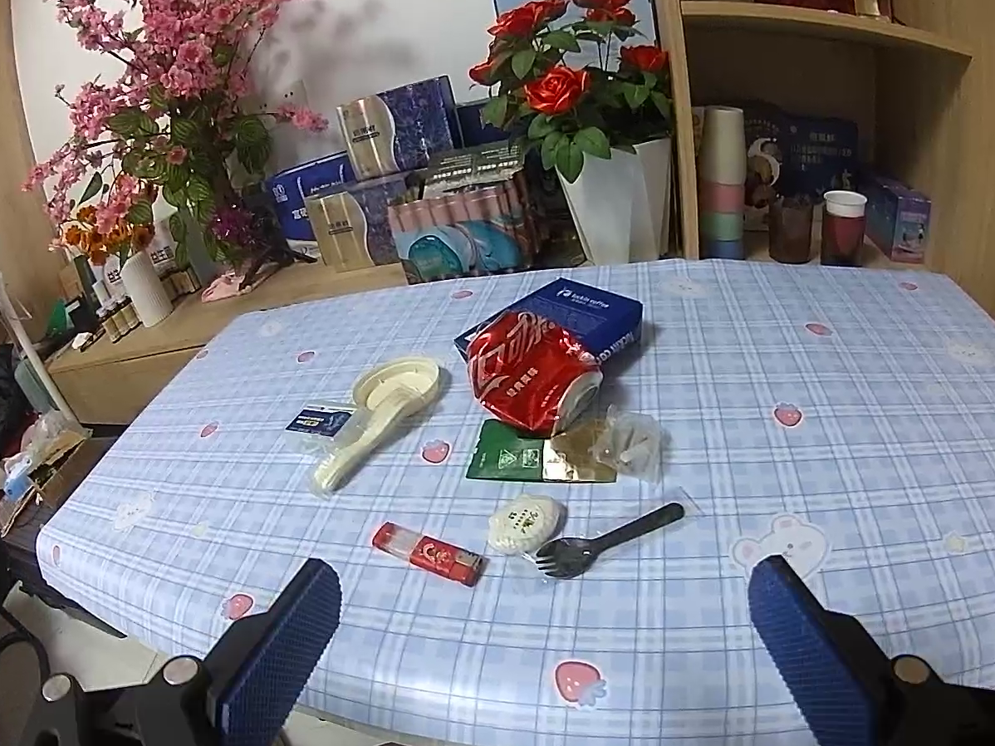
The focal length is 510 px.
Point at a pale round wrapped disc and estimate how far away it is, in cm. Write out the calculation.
Location: (526, 526)
Opposite edges: (488, 522), (561, 528)
Size in pixels = √((561 - 488)² + (528 - 522)²) = 73 px
True size ≈ 4.9 cm
Depth = focal length · true size / size in pixels = 510 · 4.9 / 73 = 34.2 cm
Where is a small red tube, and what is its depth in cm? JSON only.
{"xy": [428, 552], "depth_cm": 33.1}
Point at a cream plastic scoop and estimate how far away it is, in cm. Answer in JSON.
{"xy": [380, 414], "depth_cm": 44.1}
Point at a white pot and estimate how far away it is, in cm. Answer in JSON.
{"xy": [613, 193], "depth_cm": 63.7}
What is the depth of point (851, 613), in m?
0.25
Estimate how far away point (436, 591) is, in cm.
31.8
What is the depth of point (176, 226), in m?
0.96
